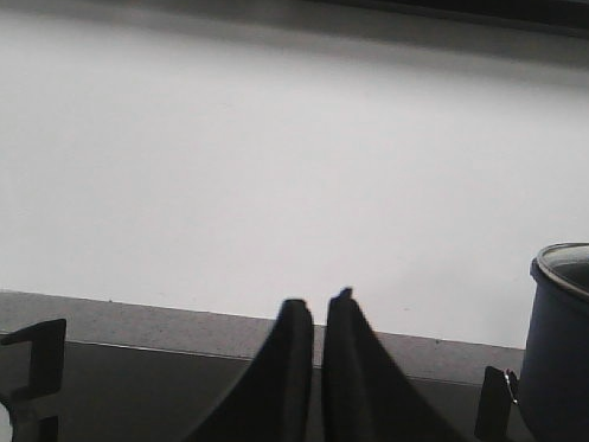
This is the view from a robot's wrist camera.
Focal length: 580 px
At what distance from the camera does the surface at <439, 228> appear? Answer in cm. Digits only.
55.5
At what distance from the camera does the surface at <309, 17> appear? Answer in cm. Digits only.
51.0
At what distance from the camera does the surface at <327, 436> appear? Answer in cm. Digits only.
10.2
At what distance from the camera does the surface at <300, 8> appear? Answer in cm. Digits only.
50.9
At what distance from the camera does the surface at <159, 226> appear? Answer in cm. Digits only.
56.1
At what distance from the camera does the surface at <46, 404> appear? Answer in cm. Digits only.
41.0
